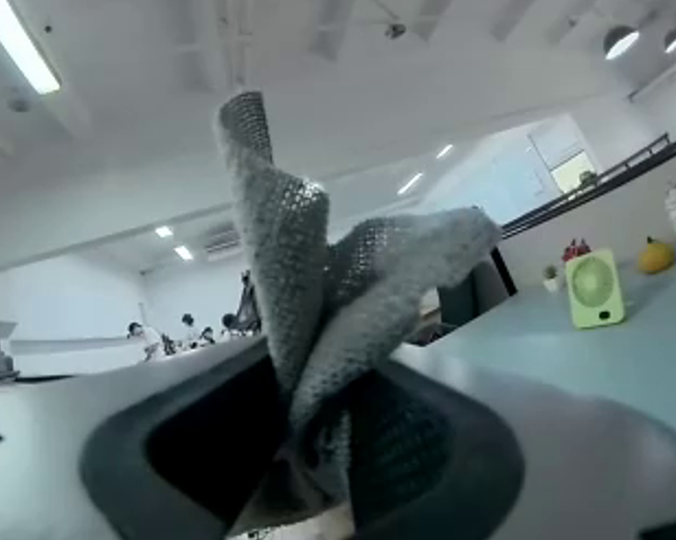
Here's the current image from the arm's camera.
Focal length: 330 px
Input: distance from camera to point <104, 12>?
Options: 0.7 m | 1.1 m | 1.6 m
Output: 1.6 m
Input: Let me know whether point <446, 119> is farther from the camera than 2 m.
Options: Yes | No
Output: Yes
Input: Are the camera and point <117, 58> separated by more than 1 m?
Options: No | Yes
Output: Yes
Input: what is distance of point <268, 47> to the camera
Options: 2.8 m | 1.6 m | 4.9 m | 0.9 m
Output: 2.8 m
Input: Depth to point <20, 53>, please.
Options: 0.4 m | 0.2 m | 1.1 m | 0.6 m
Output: 1.1 m
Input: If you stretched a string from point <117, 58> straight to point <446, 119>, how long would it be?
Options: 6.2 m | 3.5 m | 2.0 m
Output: 3.5 m
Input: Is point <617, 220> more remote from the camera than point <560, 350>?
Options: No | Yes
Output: Yes
